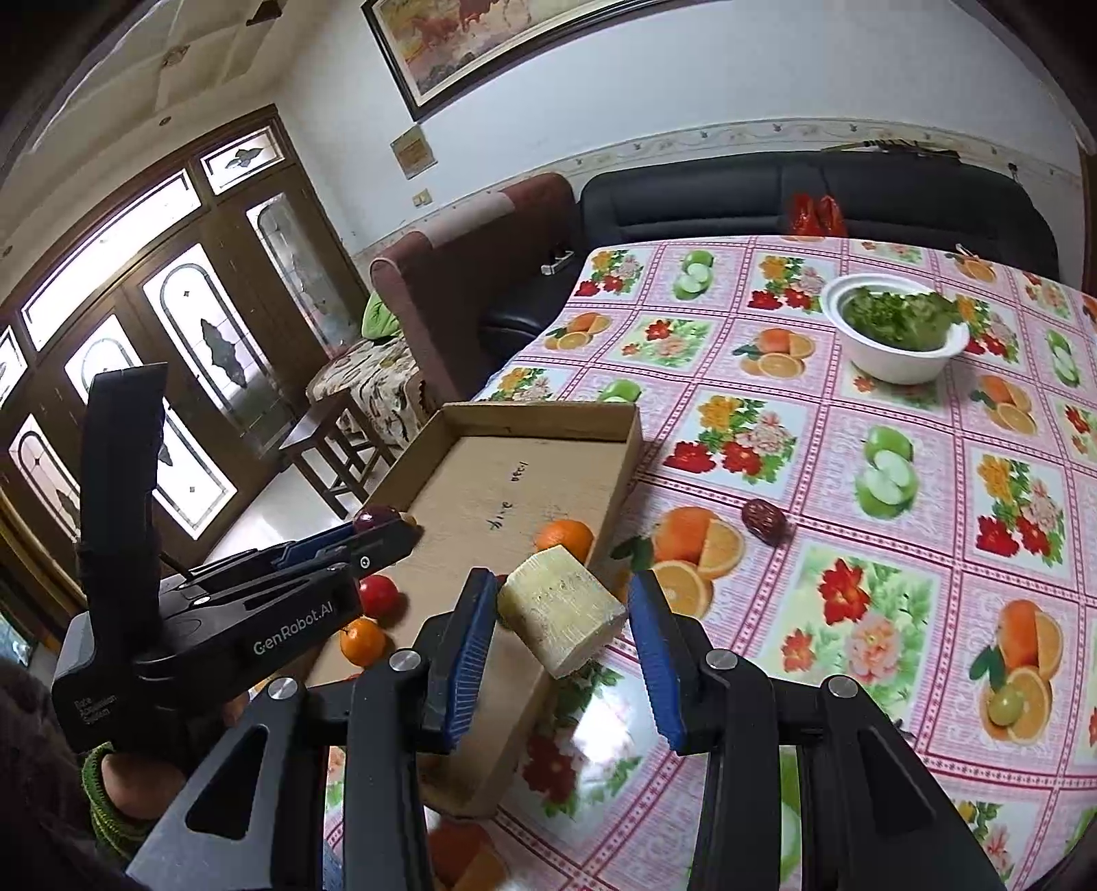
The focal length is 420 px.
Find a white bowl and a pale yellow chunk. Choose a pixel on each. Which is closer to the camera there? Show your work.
White bowl: at (897, 366), depth ≈ 25.0 cm
Pale yellow chunk: at (554, 604), depth ≈ 12.1 cm
Comparison: 12.1 < 25.0
Closer to the camera: pale yellow chunk
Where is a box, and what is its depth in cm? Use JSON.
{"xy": [489, 471], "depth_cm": 37.2}
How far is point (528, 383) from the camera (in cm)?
46.6
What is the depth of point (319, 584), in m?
0.11
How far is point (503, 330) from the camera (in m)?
1.39
